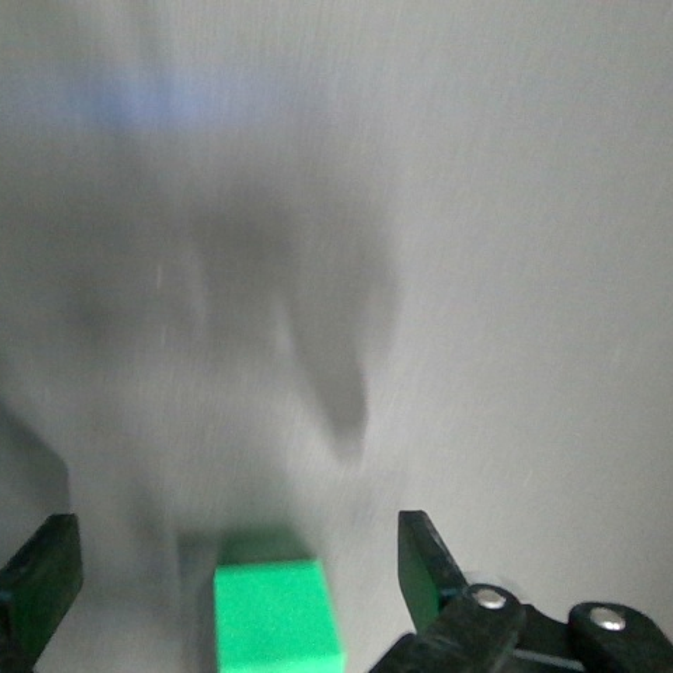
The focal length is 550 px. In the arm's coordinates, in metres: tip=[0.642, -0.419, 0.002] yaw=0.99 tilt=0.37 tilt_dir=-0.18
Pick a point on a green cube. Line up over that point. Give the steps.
Green cube: at (275, 624)
Going straight down, the gripper lands at: (240, 547)
Gap right in the picture: about 0.006 m
Gap up in the picture: about -0.004 m
Picture right, in the arm's axes = (cos(yaw), sin(yaw)) = (cos(0.99), sin(0.99)) = (0.549, 0.836)
Picture up, in the arm's axes = (-sin(yaw), cos(yaw)) = (-0.836, 0.549)
Move = gap right * picture right + gap up * picture up = 0.006 * (0.549, 0.836) + (-0.004) * (-0.836, 0.549) = (0.007, 0.003) m
Goal = tip + move = (0.642, -0.419) + (0.007, 0.003) = (0.649, -0.416) m
Length of the move = sqrt(0.007^2 + 0.003^2) = 0.008 m
Lined up before moving (within 0.02 m)? 0.008 < 0.02, so yes
